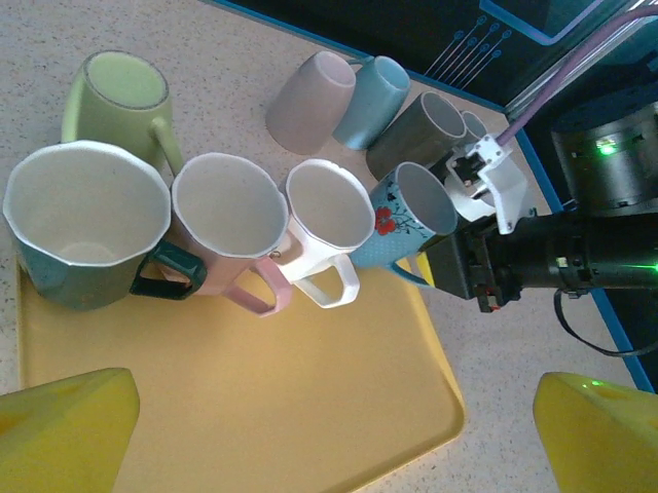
If the arm must grab whichever item is horizontally nearer the right edge of the image, which does it take, the pink mug at (x=229, y=220) or the white mug at (x=332, y=215)?
Answer: the white mug
Does moving the pink mug at (x=229, y=220) leftward, as the camera sees it, eat into the gap between it and the white mug at (x=332, y=215)?
Answer: no
